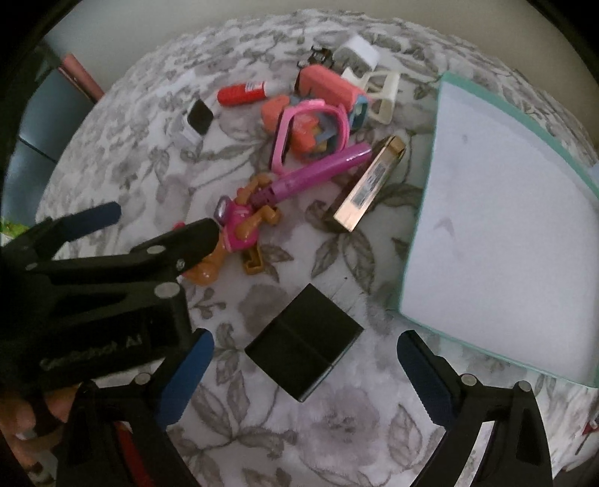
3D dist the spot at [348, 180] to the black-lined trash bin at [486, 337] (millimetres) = Black-lined trash bin not visible
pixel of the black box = [303, 341]
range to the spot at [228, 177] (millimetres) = 168
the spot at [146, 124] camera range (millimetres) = 214
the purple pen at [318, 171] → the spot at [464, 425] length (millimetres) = 139
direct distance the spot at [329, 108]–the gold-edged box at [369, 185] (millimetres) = 61
